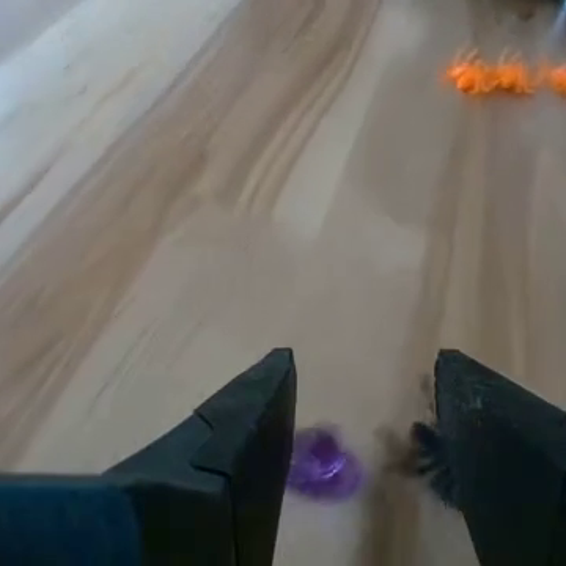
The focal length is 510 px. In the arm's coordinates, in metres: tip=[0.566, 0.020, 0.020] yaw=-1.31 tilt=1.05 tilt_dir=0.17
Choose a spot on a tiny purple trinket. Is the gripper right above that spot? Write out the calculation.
Tiny purple trinket: at (324, 463)
Where the gripper would land: (349, 423)
Offset right in the picture ≈ -0.007 m
Offset up in the picture ≈ -0.011 m
Picture right, in the arm's axes = (cos(yaw), sin(yaw)) = (cos(-1.31), sin(-1.31)) = (0.258, -0.966)
Picture up, in the arm's axes = (-sin(yaw), cos(yaw)) = (0.966, 0.258)
Move = offset right × picture right + offset up × picture up = -0.007 × (0.258, -0.966) + (-0.011) × (0.966, 0.258) = (-0.012, 0.004) m
Goal = tip + move = (0.566, 0.020) + (-0.012, 0.004) = (0.554, 0.024) m
Distance to move = √((-0.012)² + 0.004²) = 0.013 m
Lined up (within 0.02 m)? 0.013 < 0.02, so yes
